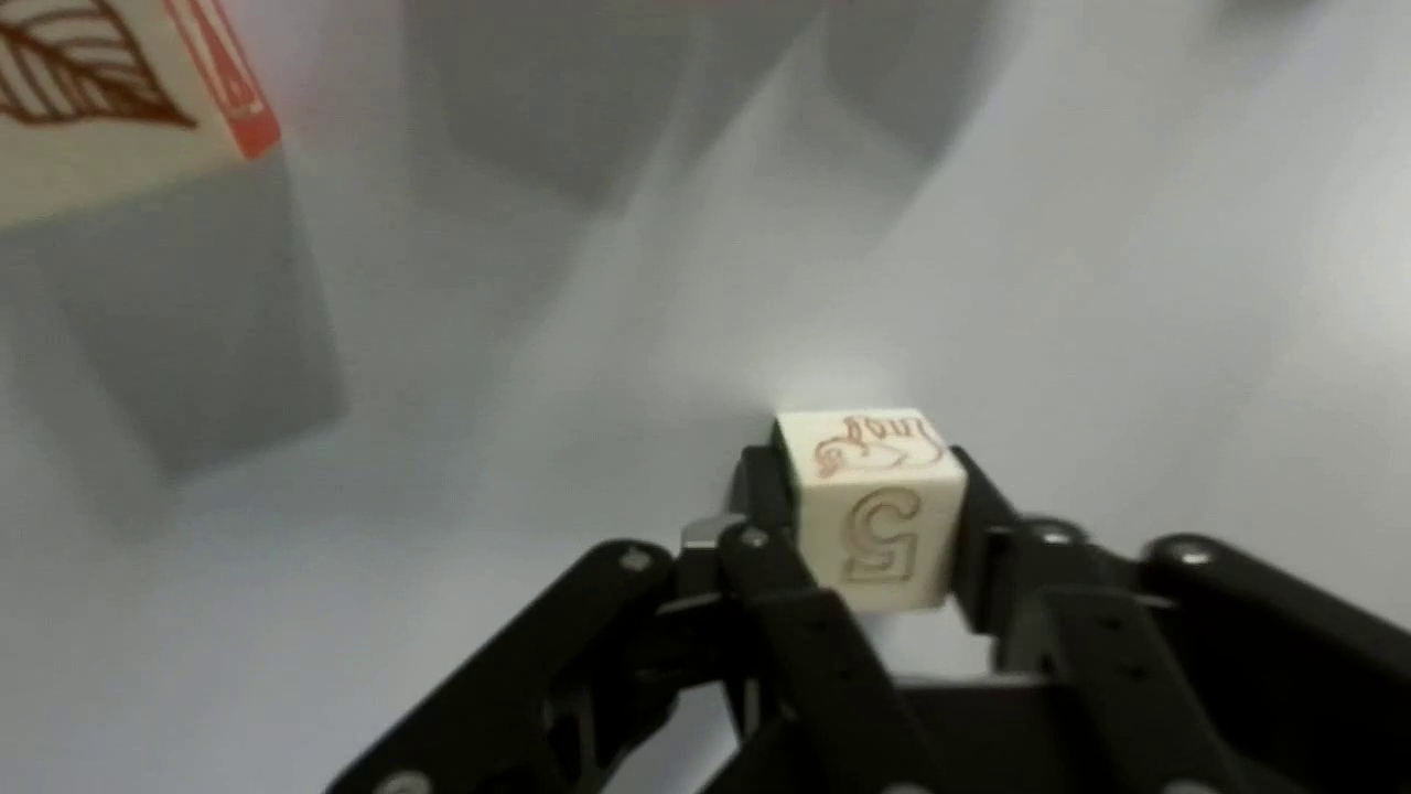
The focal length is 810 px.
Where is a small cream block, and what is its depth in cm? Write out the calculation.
Location: (878, 542)
Edge pixels: (870, 409), (879, 613)
Size in pixels = sqrt((879 - 870)**2 + (613 - 409)**2) = 204 px
Real size ~ 4.1 cm
Depth = focal length * real size / size in pixels = 810 * 4.1 / 204 = 16.3 cm
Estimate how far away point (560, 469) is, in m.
0.16
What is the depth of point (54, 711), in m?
0.15
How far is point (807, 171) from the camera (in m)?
0.15
